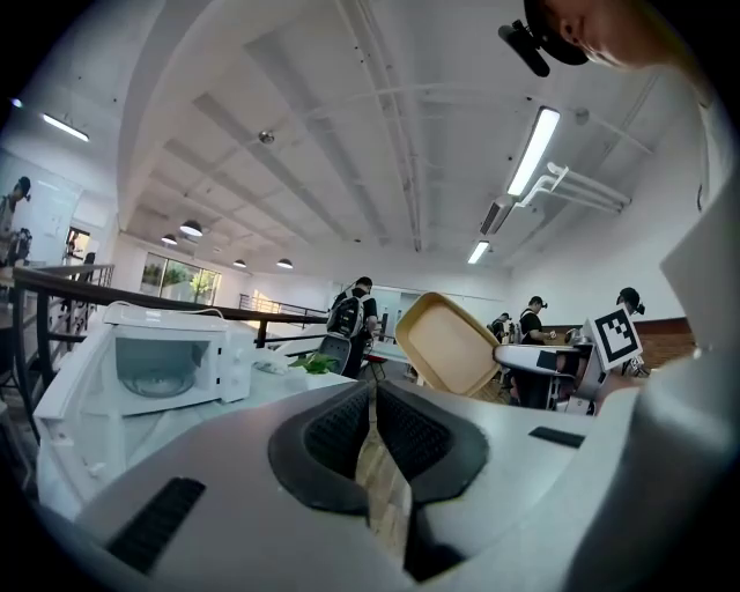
- Depth estimate for the backpack located at <347, 318>, please.
- 1.74 m
- Depth estimate for point <391, 171>, please.
- 2.73 m
- Depth estimate for the container located at <451, 345>, please.
- 0.26 m
- Depth estimate for point <236, 215>, please.
- 4.52 m
- Depth estimate for point <423, 145>, please.
- 1.91 m
